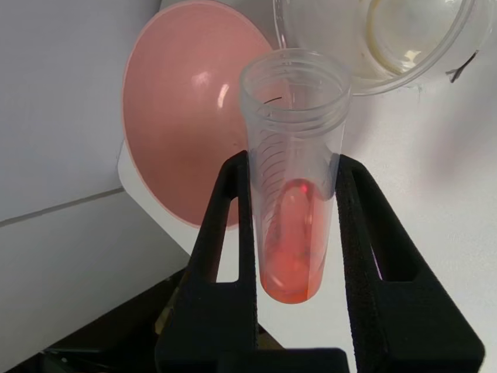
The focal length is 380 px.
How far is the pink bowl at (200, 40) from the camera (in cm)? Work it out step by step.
Physical span ~ 14.8 cm
Edge pixels: (162, 204), (212, 0)
Apparent span = sqrt((212 - 162)**2 + (204 - 0)**2) = 210 px
Depth = focal length * physical span / apparent span = 380 * 14.8 / 210 = 26.8 cm
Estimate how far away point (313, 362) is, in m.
0.062
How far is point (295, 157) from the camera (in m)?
0.109
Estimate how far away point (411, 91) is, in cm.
24.4
